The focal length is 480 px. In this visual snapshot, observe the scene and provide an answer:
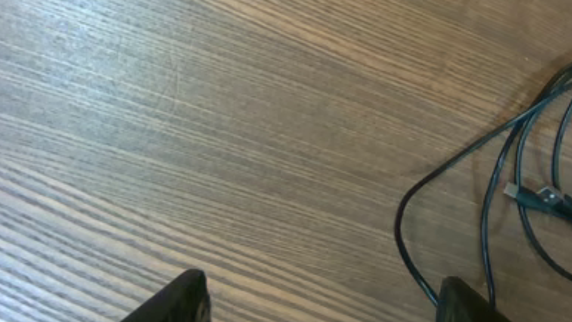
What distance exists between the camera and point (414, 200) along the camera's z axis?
0.926 ft

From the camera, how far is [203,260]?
27.9 cm

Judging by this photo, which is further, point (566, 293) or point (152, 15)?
point (566, 293)

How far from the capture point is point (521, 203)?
0.284 metres

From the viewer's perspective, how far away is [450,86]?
0.919ft

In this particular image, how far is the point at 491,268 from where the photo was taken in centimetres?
28.7

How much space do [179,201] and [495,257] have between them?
191mm

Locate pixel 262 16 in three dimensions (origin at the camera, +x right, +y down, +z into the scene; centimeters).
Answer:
(-1.3, -8.3, 27.3)

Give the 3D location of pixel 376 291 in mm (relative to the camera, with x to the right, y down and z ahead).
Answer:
(54, 77, 284)

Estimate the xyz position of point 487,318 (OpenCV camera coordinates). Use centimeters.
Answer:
(3.1, 2.4, 7.3)

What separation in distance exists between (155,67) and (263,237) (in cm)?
11.3

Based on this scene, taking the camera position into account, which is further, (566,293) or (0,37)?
(566,293)

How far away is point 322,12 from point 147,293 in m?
0.187

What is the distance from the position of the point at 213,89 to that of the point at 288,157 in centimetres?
5.7

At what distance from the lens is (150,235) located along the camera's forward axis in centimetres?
27.6

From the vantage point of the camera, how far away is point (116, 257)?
0.276 metres

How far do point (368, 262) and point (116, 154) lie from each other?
15.6 cm

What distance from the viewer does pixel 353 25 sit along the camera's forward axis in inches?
10.85

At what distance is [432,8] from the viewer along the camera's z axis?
277 mm

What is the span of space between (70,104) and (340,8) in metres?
0.160
